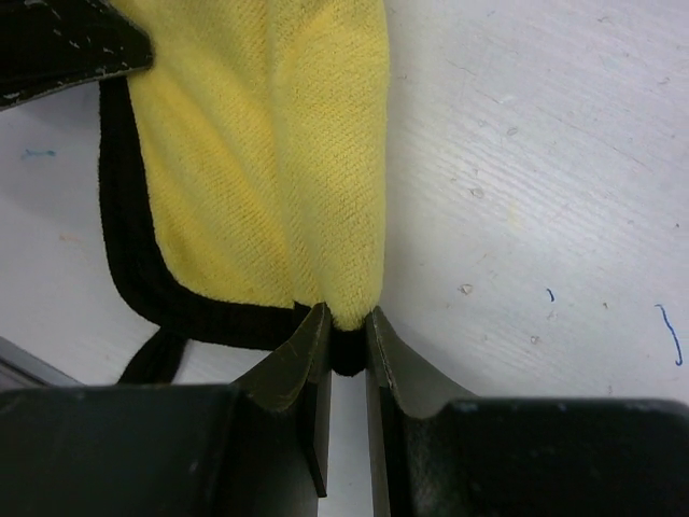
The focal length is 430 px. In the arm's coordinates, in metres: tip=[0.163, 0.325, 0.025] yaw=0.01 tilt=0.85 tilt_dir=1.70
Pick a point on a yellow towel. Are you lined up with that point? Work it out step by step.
Yellow towel: at (259, 101)
Spot straight below the gripper: (349, 316)
Offset right in the image ≈ -0.029 m
Offset up in the image ≈ 0.073 m
Image right, in the arm's axes = (cos(yaw), sin(yaw)) = (cos(0.01), sin(0.01)) = (1.000, 0.010)
Image up, in the arm's axes = (-sin(yaw), cos(yaw)) = (-0.010, 1.000)
Move = offset right · image right + offset up · image up = -0.029 · (1.000, 0.010) + 0.073 · (-0.010, 1.000) = (-0.030, 0.073) m
New position = tip + move = (0.163, 0.325) + (-0.030, 0.073) = (0.133, 0.398) m
Distance to move = √((-0.030)² + 0.073²) = 0.079 m
Lined up (within 0.02 m)? 0.079 ≥ 0.02, so no
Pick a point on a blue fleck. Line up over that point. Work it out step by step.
Blue fleck: at (659, 306)
Spot straight below the gripper: (349, 316)
Offset right in the image ≈ 0.111 m
Offset up in the image ≈ 0.003 m
Image right, in the arm's axes = (cos(yaw), sin(yaw)) = (cos(0.01), sin(0.01)) = (1.000, 0.010)
Image up, in the arm's axes = (-sin(yaw), cos(yaw)) = (-0.010, 1.000)
Move = offset right · image right + offset up · image up = 0.111 · (1.000, 0.010) + 0.003 · (-0.010, 1.000) = (0.111, 0.004) m
New position = tip + move = (0.163, 0.325) + (0.111, 0.004) = (0.274, 0.329) m
Distance to move = √(0.111² + 0.004²) = 0.111 m
Lined up before moving (within 0.02 m)? 0.111 ≥ 0.02, so no
